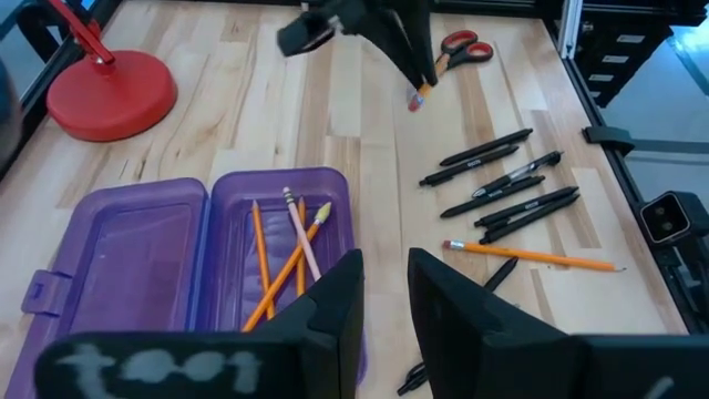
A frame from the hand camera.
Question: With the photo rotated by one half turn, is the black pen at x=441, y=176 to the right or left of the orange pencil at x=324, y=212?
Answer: left

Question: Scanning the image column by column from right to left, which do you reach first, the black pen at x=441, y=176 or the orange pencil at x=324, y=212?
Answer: the black pen

